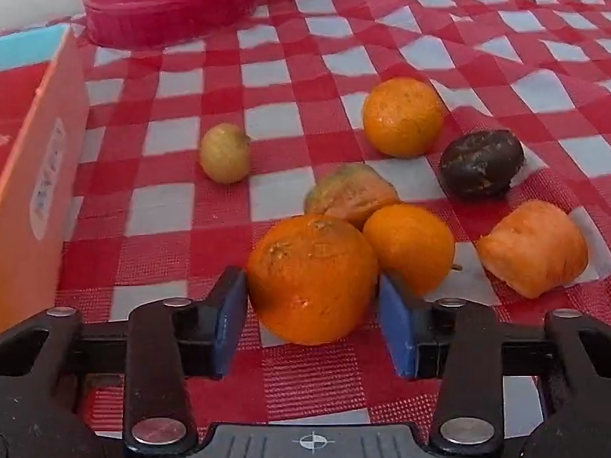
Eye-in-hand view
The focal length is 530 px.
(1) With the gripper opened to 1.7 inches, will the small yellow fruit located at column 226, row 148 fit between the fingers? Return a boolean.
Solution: True
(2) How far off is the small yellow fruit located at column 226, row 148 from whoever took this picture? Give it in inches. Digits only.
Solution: 9.0
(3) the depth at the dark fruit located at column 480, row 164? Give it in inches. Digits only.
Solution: 8.1
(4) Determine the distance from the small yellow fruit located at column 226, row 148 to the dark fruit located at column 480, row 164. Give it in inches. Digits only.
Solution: 4.3
